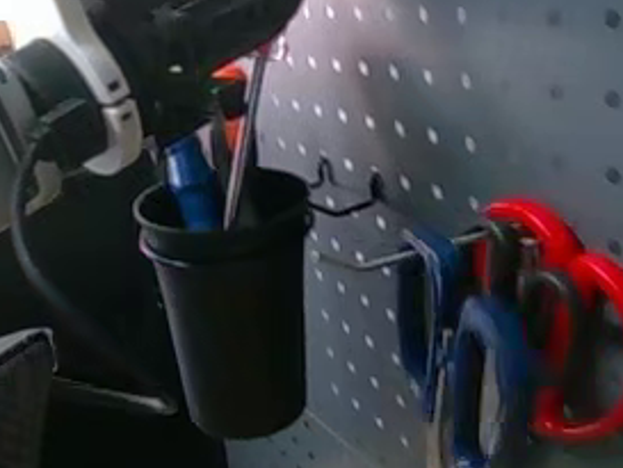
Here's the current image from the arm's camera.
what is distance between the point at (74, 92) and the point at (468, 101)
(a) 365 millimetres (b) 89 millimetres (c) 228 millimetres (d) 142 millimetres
(d)

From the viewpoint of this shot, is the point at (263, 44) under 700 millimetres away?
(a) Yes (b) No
(a)

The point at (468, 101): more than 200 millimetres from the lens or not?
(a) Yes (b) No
(a)

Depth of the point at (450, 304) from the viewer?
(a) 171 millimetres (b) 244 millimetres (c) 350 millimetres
(c)

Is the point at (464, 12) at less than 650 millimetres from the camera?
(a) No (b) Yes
(b)

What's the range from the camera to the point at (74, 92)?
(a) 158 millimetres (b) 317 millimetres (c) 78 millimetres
(b)

